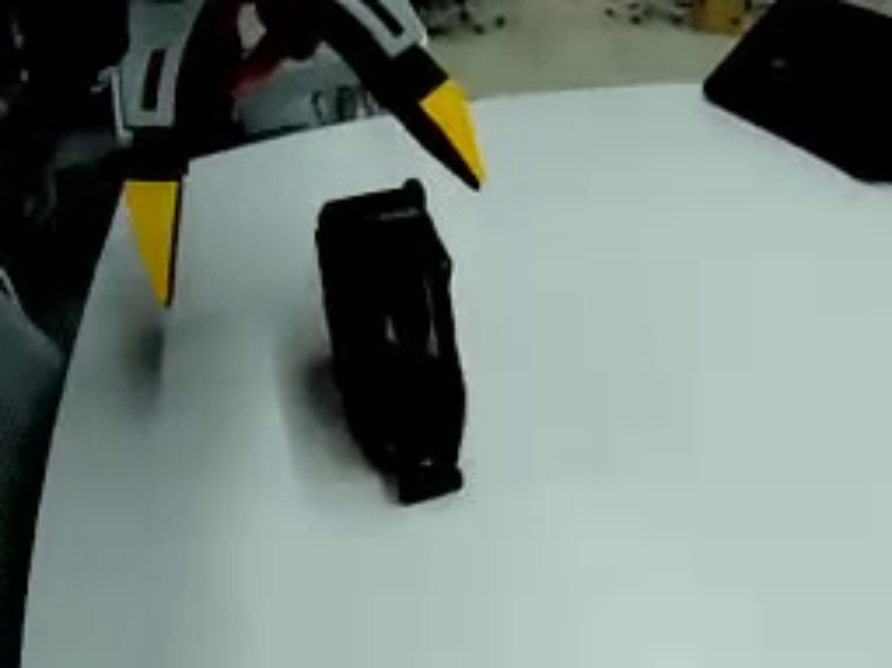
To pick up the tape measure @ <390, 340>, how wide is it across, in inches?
1.9

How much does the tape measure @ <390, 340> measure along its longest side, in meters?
0.116

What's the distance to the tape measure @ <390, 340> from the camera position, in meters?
0.264

